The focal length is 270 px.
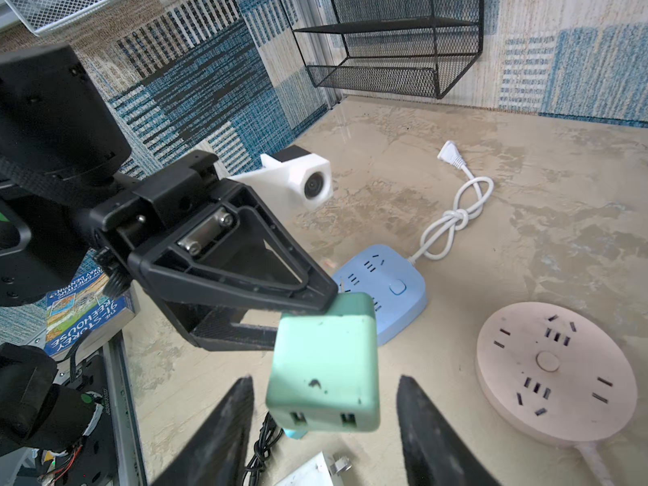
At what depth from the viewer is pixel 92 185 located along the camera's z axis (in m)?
0.160

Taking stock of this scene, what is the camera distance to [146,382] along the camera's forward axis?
39.0 centimetres

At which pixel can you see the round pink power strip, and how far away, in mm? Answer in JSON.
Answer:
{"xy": [550, 369], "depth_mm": 215}

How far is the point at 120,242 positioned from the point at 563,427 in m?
0.301

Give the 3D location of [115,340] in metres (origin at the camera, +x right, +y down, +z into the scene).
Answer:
(-0.357, 0.156, 0.470)

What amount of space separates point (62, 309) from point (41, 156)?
54.0cm

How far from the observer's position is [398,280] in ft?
1.008

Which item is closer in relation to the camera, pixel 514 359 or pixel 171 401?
pixel 514 359

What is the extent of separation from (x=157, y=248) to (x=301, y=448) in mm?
242

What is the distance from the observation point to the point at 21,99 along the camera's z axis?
0.122 meters

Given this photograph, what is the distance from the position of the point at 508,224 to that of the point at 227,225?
33.7cm

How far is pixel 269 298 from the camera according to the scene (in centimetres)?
11.9

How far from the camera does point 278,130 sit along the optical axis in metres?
0.735

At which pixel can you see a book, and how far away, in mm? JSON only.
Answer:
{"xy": [83, 320], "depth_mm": 482}

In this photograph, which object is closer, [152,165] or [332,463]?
[332,463]

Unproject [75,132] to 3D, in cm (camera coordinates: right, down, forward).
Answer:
(-13.0, -5.4, 14.3)

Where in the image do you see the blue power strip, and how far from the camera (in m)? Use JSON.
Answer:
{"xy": [382, 286], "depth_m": 0.311}

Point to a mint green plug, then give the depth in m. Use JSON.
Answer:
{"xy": [323, 361], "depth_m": 0.100}

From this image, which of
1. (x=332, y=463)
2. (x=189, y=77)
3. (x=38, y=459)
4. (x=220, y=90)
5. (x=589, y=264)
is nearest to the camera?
(x=332, y=463)

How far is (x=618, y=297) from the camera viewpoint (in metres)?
0.252

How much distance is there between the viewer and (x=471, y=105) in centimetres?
52.2
